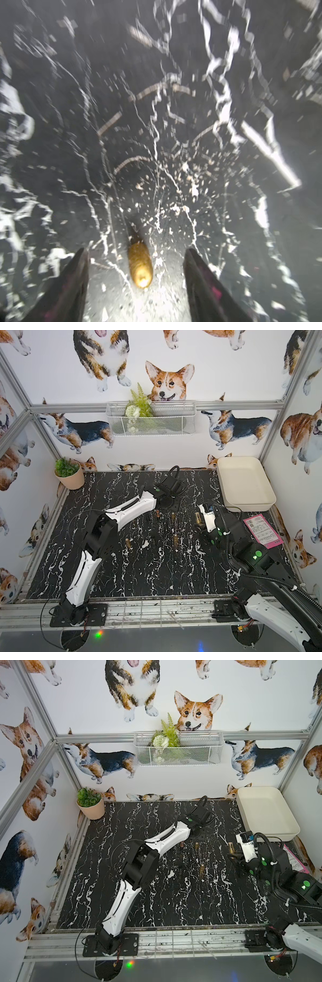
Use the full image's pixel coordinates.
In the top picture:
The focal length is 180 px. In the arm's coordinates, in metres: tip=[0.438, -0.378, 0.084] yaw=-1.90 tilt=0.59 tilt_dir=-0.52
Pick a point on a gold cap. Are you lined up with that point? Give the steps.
Gold cap: pixel (140, 269)
Spot straight below the gripper: (130, 226)
Gap right in the picture ≈ 0.004 m
Gap up in the picture ≈ -0.019 m
Picture right, in the arm's axes = (cos(yaw), sin(yaw)) = (cos(-1.90), sin(-1.90)) = (-0.323, -0.946)
Picture up, in the arm's axes = (-sin(yaw), cos(yaw)) = (0.946, -0.323)
Move = gap right × picture right + gap up × picture up = 0.004 × (-0.323, -0.946) + (-0.019) × (0.946, -0.323) = (-0.019, 0.002) m
Goal = tip + move = (0.438, -0.378) + (-0.019, 0.002) = (0.419, -0.376) m
Distance to move = √((-0.019)² + 0.002²) = 0.019 m
Lined up (within 0.02 m)? 0.019 < 0.02, so yes
